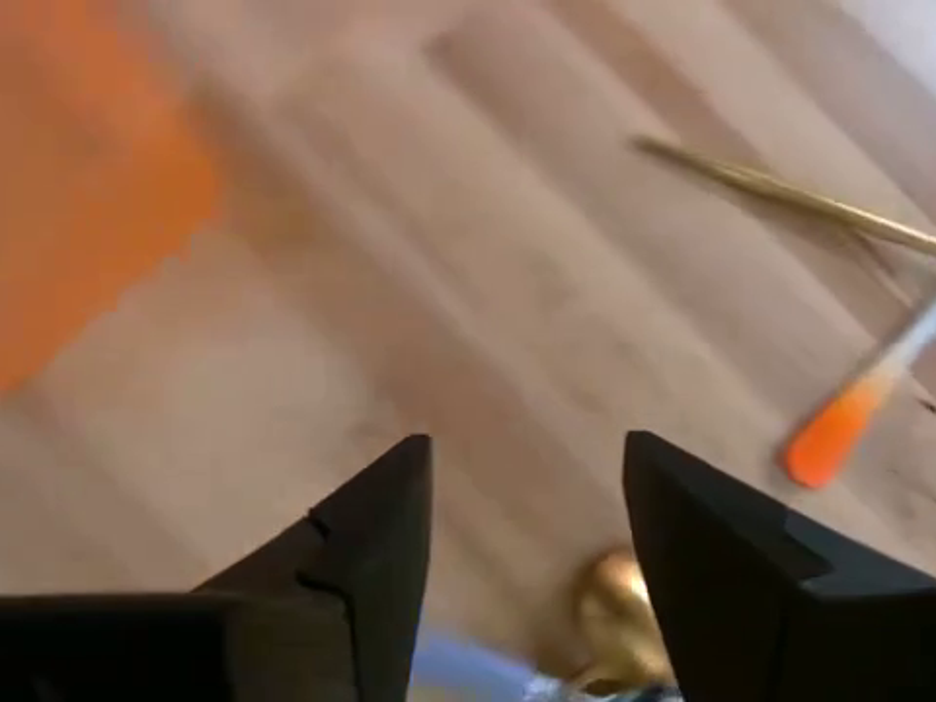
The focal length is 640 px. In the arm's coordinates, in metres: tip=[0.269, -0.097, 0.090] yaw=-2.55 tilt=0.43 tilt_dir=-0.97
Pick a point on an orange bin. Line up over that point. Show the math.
Orange bin: at (24, 174)
Where the gripper would land: (504, 430)
Gap right in the image ≈ -0.160 m
Gap up in the image ≈ 0.085 m
Image right, in the arm's axes = (cos(yaw), sin(yaw)) = (cos(-2.55), sin(-2.55)) = (-0.830, -0.558)
Image up, in the arm's axes = (-sin(yaw), cos(yaw)) = (0.558, -0.830)
Move = gap right × image right + gap up × image up = -0.160 × (-0.830, -0.558) + 0.085 × (0.558, -0.830) = (0.180, 0.019) m
Goal = tip + move = (0.269, -0.097) + (0.180, 0.019) = (0.449, -0.078) m
Distance to move = √(0.180² + 0.019²) = 0.181 m
Already lined up (within 0.02 m)? 0.181 ≥ 0.02, so no
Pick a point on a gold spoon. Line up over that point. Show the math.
Gold spoon: at (761, 184)
Where the gripper would land: (504, 430)
Gap right in the image ≈ 0.090 m
Gap up in the image ≈ 0.085 m
Image right, in the arm's axes = (cos(yaw), sin(yaw)) = (cos(-2.55), sin(-2.55)) = (-0.830, -0.558)
Image up, in the arm's axes = (-sin(yaw), cos(yaw)) = (0.558, -0.830)
Move = gap right × image right + gap up × image up = 0.090 × (-0.830, -0.558) + 0.085 × (0.558, -0.830) = (-0.027, -0.121) m
Goal = tip + move = (0.269, -0.097) + (-0.027, -0.121) = (0.242, -0.218) m
Distance to move = √((-0.027)² + (-0.121)²) = 0.124 m
Already lined up (within 0.02 m)? 0.124 ≥ 0.02, so no
